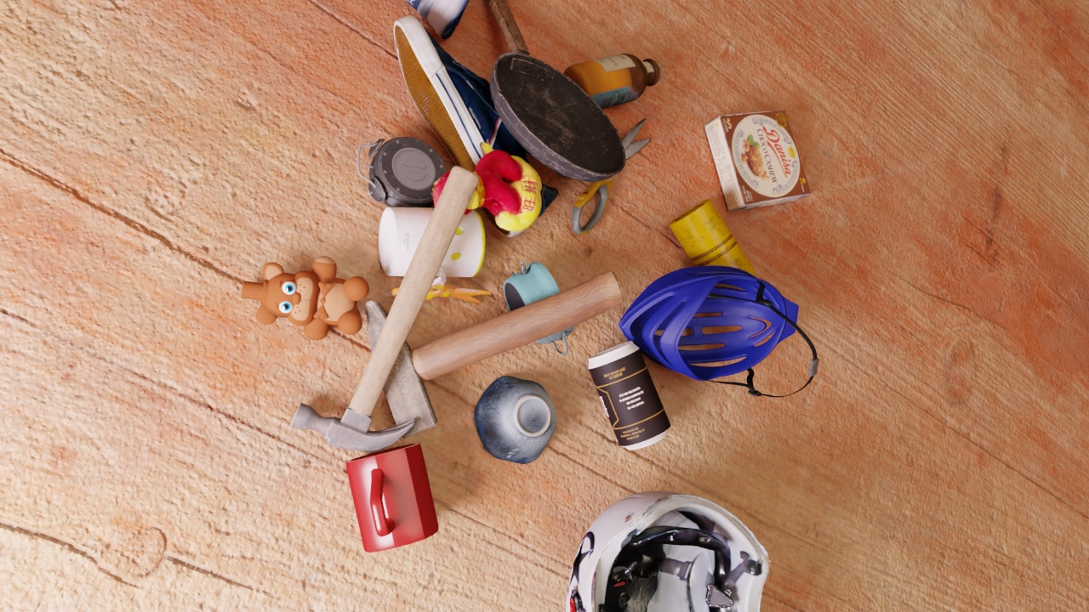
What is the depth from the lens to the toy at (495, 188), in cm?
89.6
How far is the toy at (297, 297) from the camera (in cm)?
85.0
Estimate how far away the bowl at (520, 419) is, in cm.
94.8
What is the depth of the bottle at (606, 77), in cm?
110.4
